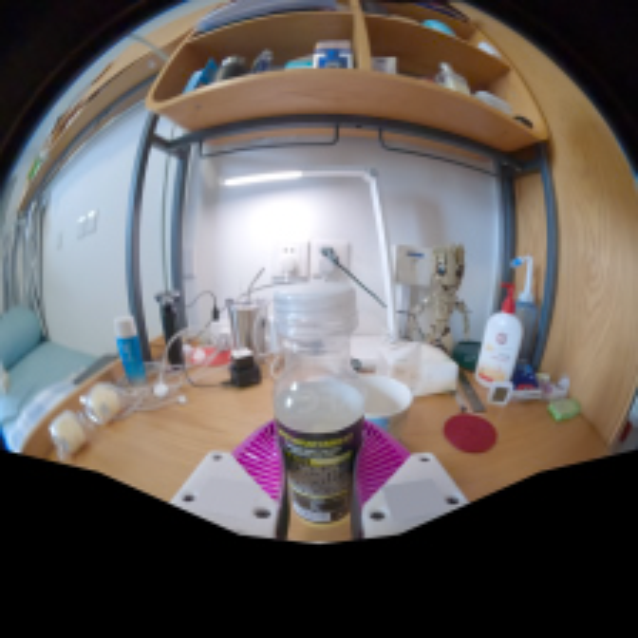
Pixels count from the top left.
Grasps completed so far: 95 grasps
From the camera's viewpoint, is the white bottle at pixel x=499, y=346 closer in than the wooden table at pixel x=172, y=434? Return a boolean.
=> False
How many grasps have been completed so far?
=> 95 grasps
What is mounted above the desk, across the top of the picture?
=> a wooden shelf
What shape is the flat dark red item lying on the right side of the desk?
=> round
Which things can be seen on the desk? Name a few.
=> bottles, a bowl, cables, a lamp
